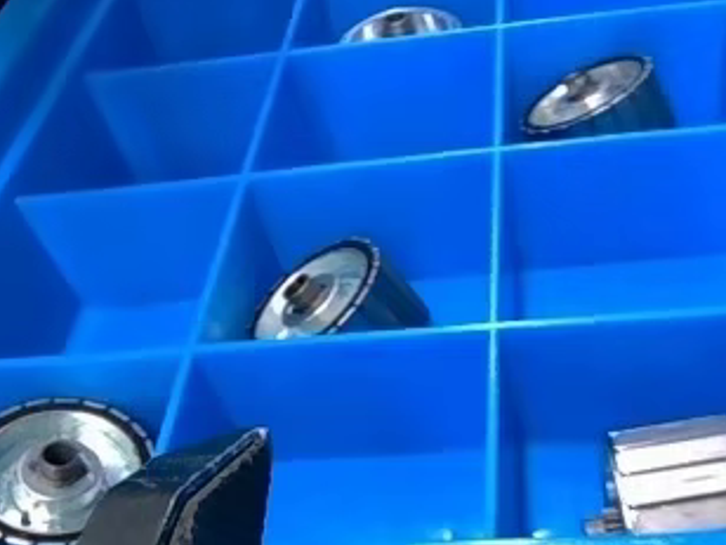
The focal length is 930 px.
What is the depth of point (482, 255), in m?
0.199
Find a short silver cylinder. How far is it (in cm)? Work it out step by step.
Location: (614, 97)
Opposite edges: (533, 104), (660, 90)
Size in pixels = sqrt((660 - 533)^2 + (104 - 90)^2) = 128 px
Real size: about 2.8 cm
Distance = focal length * real size / size in pixels = 930 * 2.8 / 128 = 20.3 cm
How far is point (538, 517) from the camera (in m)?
0.161
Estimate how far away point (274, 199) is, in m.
0.193
